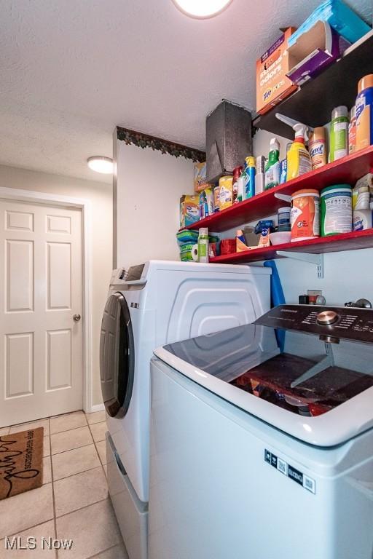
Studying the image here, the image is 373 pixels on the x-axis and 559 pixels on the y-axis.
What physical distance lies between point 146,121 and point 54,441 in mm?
2772

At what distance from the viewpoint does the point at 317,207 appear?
1108 mm

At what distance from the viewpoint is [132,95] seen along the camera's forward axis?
158cm

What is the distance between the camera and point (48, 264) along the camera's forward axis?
282 cm

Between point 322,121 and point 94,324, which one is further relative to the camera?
point 94,324

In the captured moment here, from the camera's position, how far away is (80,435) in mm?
2441

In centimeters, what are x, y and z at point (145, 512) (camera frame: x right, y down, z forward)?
(-17, 98, 110)

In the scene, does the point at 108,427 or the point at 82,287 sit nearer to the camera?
the point at 108,427

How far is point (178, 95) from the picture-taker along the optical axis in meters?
1.59

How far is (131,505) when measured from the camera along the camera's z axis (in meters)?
1.20

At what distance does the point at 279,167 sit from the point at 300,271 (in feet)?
1.90

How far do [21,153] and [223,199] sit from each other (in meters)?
1.91

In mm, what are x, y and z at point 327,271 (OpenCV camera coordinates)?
(720, -39, 1336)

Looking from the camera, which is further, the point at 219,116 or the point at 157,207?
the point at 157,207

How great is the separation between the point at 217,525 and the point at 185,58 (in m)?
1.85

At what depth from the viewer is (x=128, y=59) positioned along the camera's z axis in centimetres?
133

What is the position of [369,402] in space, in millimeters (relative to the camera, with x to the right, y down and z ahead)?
(361, 243, 515)

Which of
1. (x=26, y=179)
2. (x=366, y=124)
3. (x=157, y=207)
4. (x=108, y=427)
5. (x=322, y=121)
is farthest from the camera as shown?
(x=26, y=179)

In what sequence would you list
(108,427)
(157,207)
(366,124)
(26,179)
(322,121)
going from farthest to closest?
1. (26,179)
2. (157,207)
3. (108,427)
4. (322,121)
5. (366,124)

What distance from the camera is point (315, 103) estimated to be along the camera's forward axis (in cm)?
116

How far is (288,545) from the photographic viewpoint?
1.49ft

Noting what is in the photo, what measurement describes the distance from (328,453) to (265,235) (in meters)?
1.09

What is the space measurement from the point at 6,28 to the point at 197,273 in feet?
4.57
